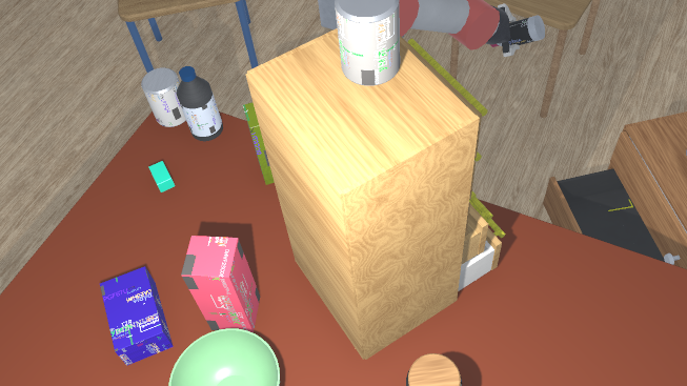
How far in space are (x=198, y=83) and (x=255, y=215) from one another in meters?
0.279

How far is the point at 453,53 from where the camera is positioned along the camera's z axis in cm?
259.2

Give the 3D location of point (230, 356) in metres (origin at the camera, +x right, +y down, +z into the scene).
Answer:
(-0.186, 0.269, 1.171)

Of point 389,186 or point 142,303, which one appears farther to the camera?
point 142,303

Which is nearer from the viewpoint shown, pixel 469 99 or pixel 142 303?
pixel 469 99

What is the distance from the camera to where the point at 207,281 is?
106.6cm

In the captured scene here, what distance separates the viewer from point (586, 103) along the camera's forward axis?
2602 millimetres

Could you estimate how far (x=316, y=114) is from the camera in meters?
0.842

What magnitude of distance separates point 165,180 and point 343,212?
675mm

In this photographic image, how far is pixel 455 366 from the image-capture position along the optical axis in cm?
102.3

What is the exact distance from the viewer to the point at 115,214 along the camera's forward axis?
4.521 feet

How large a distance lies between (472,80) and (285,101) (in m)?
1.969

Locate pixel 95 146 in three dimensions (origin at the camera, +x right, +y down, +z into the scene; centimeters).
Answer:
(-93.6, -17.5, 266.1)

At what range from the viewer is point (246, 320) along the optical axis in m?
1.172

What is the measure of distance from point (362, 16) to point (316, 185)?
210mm

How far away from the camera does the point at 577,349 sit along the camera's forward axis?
115.1cm

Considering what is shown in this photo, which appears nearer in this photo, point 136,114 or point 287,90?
point 287,90
